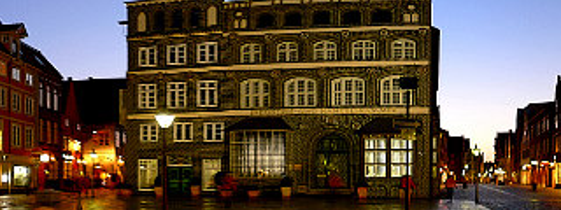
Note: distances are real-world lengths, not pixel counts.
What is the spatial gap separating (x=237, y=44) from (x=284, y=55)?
3.03 m

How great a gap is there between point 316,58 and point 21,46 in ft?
97.6

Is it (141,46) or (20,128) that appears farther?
(20,128)

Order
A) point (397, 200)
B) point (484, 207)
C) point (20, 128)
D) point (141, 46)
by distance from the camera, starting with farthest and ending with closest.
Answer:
point (20, 128) → point (141, 46) → point (397, 200) → point (484, 207)

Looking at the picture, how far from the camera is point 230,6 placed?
2062 inches

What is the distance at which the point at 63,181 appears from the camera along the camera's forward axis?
62.0 meters

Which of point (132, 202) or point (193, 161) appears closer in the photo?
point (132, 202)

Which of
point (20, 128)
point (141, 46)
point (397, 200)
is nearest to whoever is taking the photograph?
point (397, 200)

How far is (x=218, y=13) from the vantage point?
173ft

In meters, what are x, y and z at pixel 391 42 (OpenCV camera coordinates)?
(6.41, -3.62, 50.24)

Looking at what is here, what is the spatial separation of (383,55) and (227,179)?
13386 mm

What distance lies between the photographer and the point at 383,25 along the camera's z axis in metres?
50.3

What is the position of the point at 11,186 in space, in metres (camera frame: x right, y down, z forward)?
(-20.43, 6.25, 63.44)

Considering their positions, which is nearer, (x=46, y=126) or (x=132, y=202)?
(x=132, y=202)

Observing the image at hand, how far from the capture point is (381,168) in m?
49.6

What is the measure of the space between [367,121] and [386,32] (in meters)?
5.31

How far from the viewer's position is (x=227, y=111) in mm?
52949

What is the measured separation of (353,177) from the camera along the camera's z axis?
50200mm

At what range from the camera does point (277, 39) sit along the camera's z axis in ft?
170

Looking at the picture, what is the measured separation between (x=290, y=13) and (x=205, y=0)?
541 centimetres

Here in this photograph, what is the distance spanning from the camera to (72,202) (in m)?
42.2

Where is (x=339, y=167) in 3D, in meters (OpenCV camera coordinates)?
(3.38, 3.61, 50.47)

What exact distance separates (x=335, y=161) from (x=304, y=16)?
8857mm
